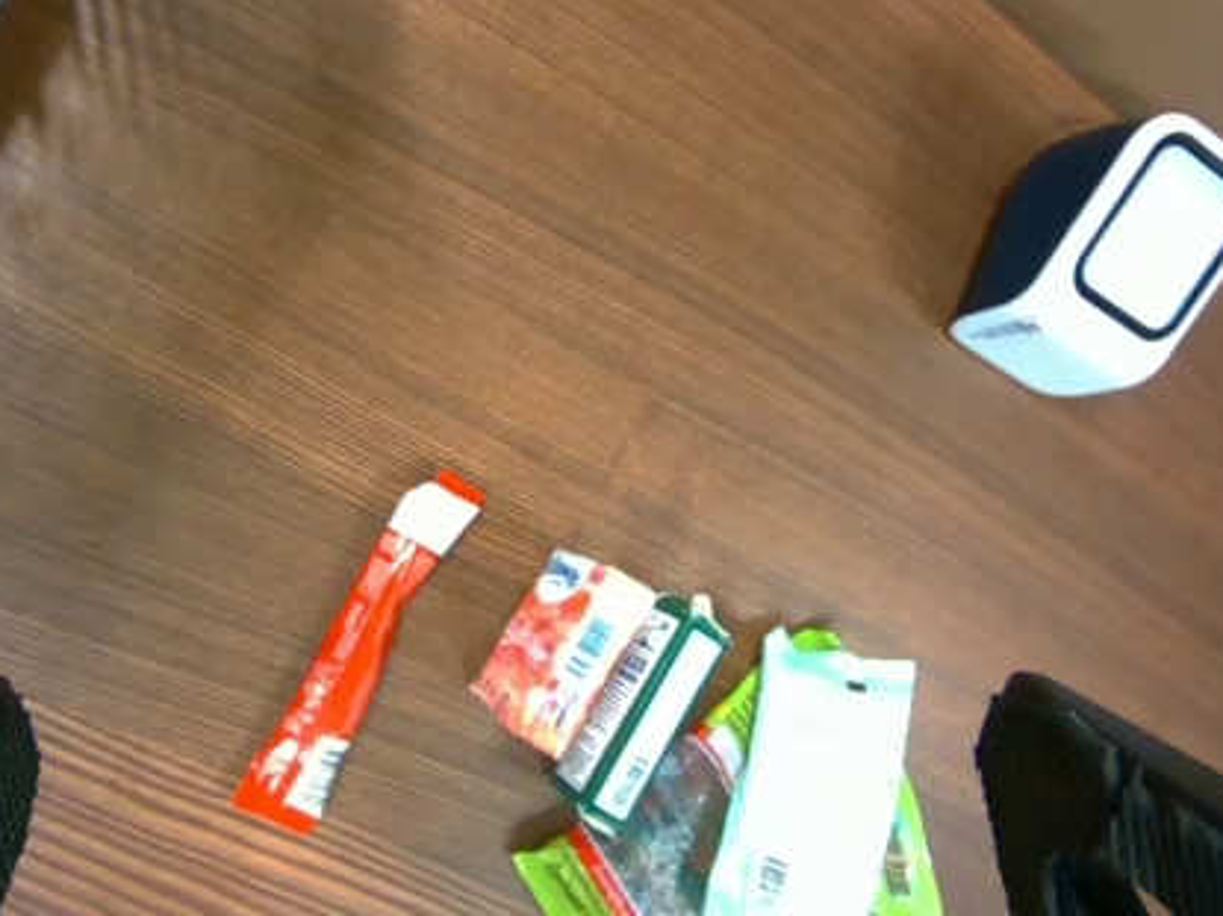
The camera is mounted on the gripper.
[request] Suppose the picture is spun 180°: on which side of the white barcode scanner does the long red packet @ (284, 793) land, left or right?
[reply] right
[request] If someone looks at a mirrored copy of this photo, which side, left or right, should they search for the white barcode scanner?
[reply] left
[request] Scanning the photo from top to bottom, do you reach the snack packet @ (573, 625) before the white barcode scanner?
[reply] no
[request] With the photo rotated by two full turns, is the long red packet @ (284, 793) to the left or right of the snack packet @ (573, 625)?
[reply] left
